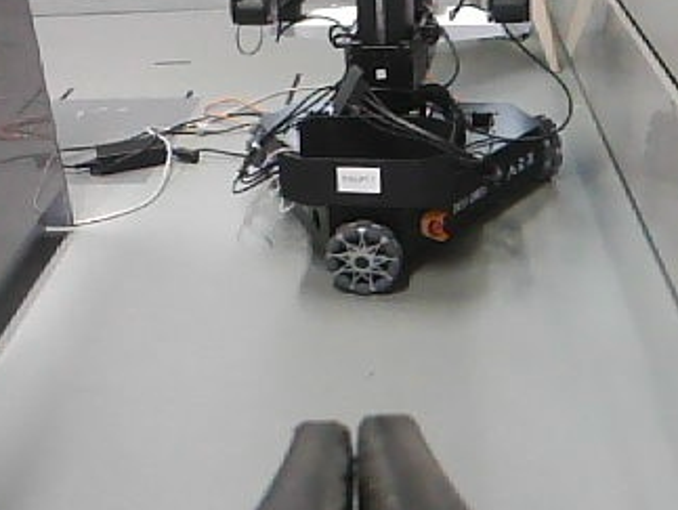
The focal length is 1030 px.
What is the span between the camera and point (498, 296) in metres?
1.919

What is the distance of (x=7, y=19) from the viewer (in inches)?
78.41

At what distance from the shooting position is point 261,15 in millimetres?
2067

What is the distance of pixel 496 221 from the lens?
219.8cm

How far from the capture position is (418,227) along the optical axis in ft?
6.590

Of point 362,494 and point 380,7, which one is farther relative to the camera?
point 380,7

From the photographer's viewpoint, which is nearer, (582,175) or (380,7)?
(380,7)

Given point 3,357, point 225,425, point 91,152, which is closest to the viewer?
point 225,425

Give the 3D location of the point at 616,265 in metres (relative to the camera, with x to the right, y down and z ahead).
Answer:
(0.532, 0.020, 1.991)

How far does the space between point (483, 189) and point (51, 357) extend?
0.911 metres

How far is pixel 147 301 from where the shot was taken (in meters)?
1.994

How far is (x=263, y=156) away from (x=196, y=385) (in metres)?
0.726

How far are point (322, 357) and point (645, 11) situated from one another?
86.3 centimetres

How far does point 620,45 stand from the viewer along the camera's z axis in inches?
86.42

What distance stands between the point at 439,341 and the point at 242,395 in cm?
35.6

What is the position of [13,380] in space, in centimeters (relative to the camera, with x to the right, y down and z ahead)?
(-55.4, 21.4, 178.7)

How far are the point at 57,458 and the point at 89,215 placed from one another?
0.880 metres

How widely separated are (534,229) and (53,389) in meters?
1.004

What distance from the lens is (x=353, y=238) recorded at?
6.380 ft

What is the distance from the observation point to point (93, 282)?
208.0 cm

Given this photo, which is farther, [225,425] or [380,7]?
[380,7]

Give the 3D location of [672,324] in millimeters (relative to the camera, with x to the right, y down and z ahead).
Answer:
(575, 119, 1790)

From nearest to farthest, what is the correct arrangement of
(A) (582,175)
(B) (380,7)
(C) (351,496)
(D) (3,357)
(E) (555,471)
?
1. (C) (351,496)
2. (E) (555,471)
3. (D) (3,357)
4. (B) (380,7)
5. (A) (582,175)
